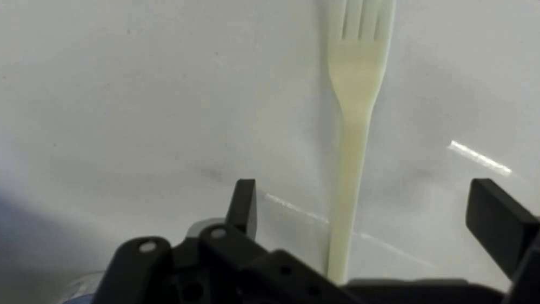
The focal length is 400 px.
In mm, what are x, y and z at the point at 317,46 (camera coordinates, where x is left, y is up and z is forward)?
(-19, 43, 159)

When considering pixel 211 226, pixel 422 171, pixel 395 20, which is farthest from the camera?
pixel 422 171

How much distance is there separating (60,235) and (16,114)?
0.06 m

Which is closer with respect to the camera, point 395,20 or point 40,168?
point 395,20

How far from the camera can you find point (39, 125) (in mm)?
175

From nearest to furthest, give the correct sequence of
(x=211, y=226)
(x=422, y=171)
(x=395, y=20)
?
(x=211, y=226), (x=395, y=20), (x=422, y=171)

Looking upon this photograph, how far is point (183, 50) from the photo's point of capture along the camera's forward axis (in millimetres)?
161

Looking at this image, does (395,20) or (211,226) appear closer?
(211,226)

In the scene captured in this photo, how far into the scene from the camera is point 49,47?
0.532 ft

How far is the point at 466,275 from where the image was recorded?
196 mm

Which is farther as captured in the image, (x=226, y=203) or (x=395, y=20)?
(x=226, y=203)

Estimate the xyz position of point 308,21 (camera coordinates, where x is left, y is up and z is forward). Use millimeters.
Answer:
(-15, 52, 155)

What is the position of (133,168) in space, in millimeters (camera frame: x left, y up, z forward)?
(61, -7, 181)

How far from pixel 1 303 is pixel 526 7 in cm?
27.8

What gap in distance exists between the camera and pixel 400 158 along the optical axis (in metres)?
0.17

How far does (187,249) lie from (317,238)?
0.293 feet

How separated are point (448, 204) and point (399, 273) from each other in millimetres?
43

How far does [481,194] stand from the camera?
0.480ft

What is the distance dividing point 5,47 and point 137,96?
0.05 m

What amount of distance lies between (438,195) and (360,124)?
0.05 meters

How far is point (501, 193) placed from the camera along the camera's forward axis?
0.450 ft

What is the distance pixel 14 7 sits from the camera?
157 mm

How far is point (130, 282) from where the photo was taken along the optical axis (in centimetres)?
9.5
